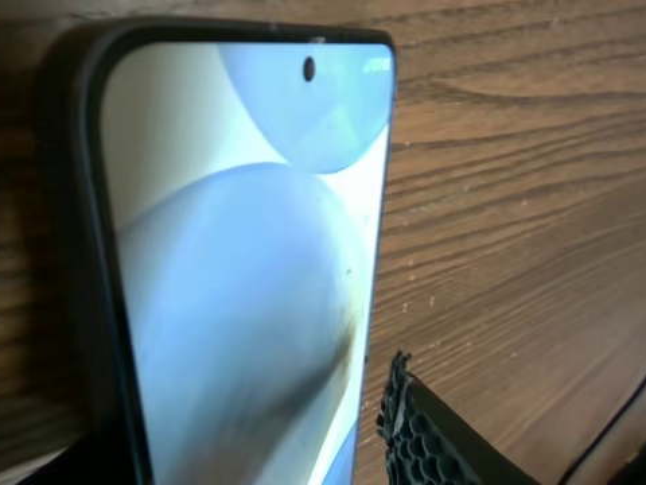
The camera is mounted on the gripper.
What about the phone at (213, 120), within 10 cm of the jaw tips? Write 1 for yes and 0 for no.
1
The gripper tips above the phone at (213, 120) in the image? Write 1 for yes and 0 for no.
0
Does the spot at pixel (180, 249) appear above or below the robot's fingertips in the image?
above
